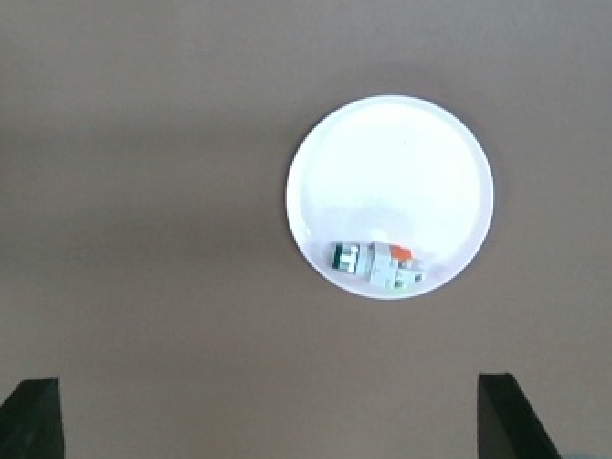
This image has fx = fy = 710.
Q1. For a 0.37 m opening, is the plate narrow enough?
Options: Yes | No
A1. Yes

Q2. Work out how far the plate is from the camera's viewpoint.
Options: 0.64 m | 1.18 m
A2. 0.64 m

